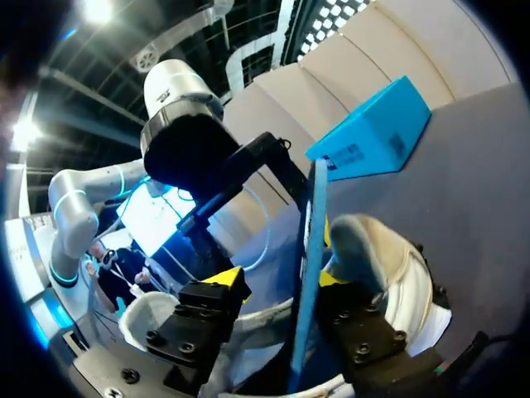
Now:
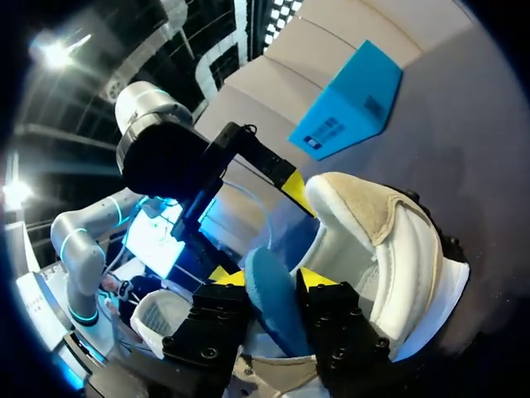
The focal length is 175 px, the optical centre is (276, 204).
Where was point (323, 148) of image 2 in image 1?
[338, 171]
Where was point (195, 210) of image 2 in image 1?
[208, 209]
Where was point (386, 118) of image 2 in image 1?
[406, 157]
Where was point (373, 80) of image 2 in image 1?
[403, 118]
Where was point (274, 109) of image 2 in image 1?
[296, 119]
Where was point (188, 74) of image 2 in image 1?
[219, 63]
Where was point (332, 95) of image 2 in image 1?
[360, 124]
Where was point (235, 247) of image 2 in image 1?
[226, 244]
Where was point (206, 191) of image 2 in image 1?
[224, 193]
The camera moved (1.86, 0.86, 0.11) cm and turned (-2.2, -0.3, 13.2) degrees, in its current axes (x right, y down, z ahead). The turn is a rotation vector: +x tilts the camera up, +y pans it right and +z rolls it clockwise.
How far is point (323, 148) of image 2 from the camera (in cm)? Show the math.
In image 1: (338, 171)
Lens distortion: small
Corrected for the turn = (338, 171) rotated by (2.2, 0.3, -13.2) degrees = (330, 150)
Parallax in x = 330 - 323 = 7 px, too small to triangulate
Estimated depth ~ 51.7 cm
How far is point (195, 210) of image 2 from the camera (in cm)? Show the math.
In image 1: (208, 209)
Lens distortion: too large to triangulate
Estimated depth ~ 16.2 cm
